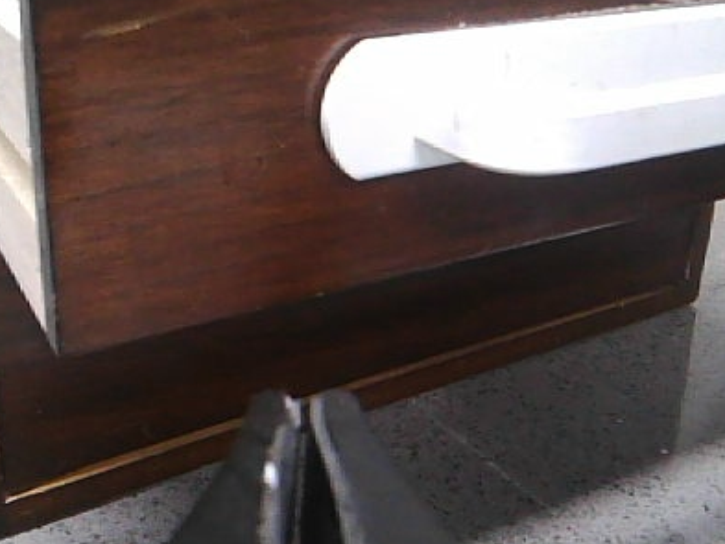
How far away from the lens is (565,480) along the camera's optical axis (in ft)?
1.09

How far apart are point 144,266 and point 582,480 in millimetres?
210

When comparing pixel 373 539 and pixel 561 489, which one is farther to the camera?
pixel 561 489

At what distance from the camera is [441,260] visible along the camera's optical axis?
213 mm

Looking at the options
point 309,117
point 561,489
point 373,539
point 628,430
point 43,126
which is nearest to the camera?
point 373,539

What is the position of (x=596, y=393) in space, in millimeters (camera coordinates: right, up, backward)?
(94, -49, -383)

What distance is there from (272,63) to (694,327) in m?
0.32

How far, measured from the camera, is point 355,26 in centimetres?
17.8

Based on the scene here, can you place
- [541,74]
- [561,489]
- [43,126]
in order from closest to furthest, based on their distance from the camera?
[43,126] < [541,74] < [561,489]

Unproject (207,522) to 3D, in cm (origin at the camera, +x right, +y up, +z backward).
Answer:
(-1.4, -2.2, -8.2)

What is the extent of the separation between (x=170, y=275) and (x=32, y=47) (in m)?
0.05

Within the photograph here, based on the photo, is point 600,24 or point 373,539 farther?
point 600,24

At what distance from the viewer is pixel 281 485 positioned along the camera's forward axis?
0.292ft

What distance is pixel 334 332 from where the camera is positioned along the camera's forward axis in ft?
1.11

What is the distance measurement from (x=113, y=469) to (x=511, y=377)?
0.17 m

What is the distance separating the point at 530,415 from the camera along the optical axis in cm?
36.6

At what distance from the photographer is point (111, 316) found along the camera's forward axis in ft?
0.58

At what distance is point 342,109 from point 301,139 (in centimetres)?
1.1

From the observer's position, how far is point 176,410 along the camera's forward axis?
0.32 metres

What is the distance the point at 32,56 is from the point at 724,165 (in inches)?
7.50

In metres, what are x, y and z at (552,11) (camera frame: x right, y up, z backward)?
(0.042, 0.058, -0.203)

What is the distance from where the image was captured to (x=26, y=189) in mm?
183

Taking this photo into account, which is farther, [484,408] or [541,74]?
[484,408]
